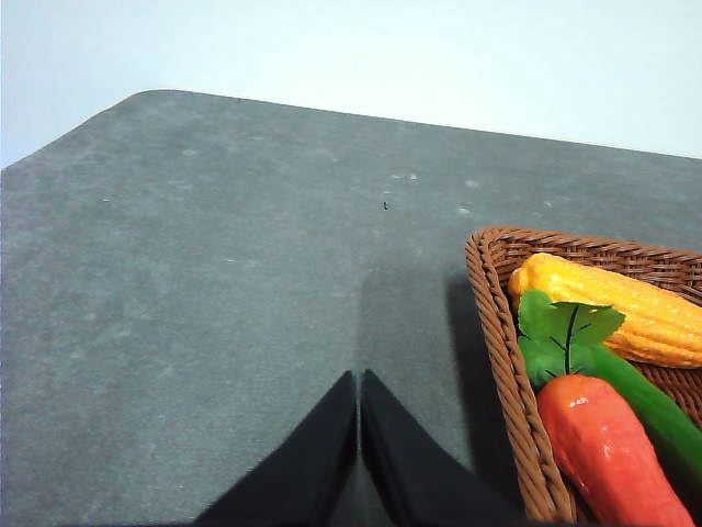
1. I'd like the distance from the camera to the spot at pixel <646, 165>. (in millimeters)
685 mm.
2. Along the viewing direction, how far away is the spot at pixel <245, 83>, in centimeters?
70.9 cm.
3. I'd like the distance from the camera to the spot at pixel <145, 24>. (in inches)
26.4 in.
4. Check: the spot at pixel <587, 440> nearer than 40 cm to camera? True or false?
True.
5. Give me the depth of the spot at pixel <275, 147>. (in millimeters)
577 mm.
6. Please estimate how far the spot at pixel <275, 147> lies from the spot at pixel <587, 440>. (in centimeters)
46.2 cm.
